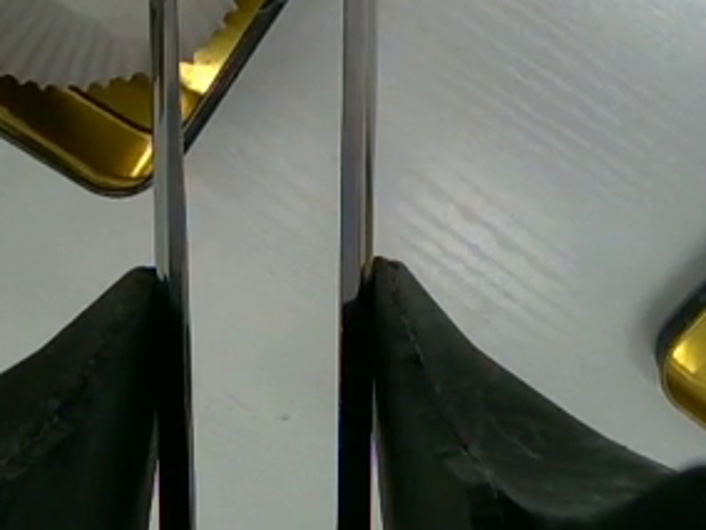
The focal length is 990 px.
Give the depth of the spot at pixel (41, 38) relative to the camera. A rough figure will do. The image puts the spot at pixel (41, 38) at a depth of 232 millimetres.
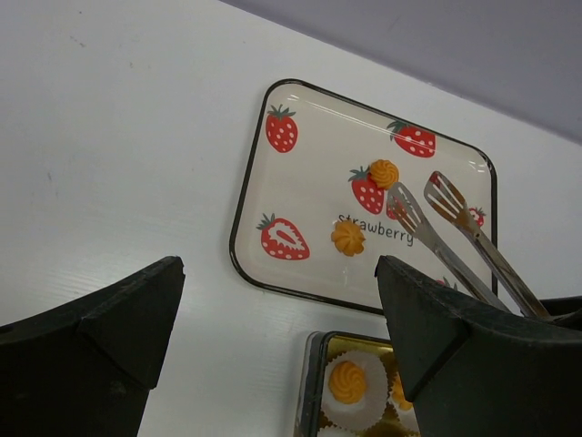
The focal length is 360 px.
Give the depth of the spot at pixel (458, 72) relative to the camera. A rough figure will do. The image puts the spot at pixel (458, 72) at a depth of 518 millimetres.
